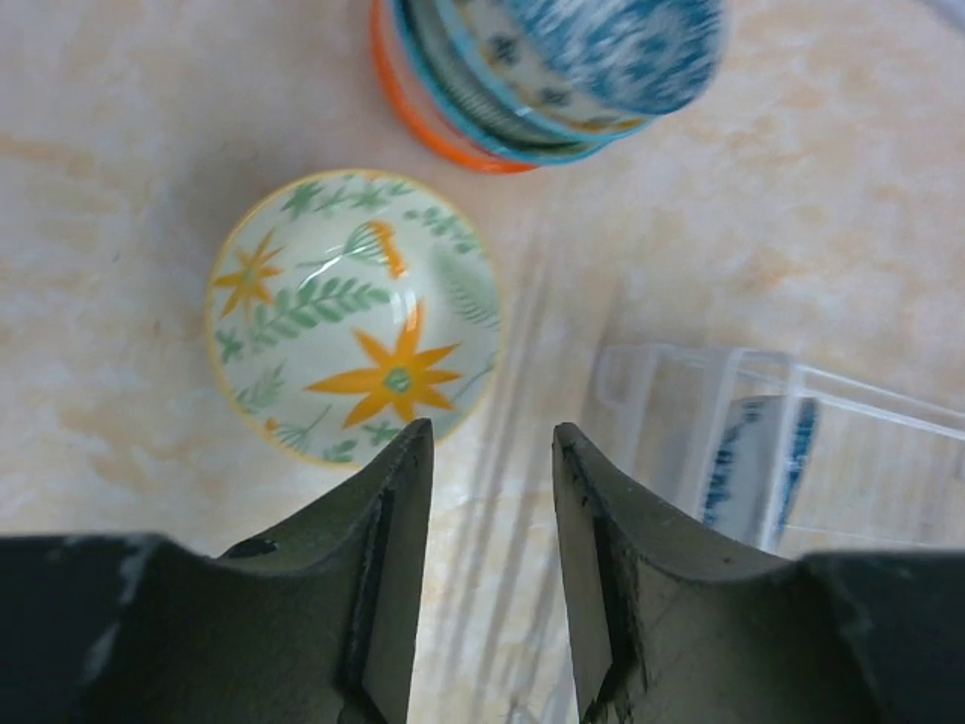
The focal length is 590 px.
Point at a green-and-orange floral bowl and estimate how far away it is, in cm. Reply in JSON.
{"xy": [353, 317], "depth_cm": 27.9}
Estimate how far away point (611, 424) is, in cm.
36.7
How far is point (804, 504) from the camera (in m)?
0.437
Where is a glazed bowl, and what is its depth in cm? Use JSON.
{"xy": [600, 67], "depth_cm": 24.2}
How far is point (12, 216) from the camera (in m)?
0.244
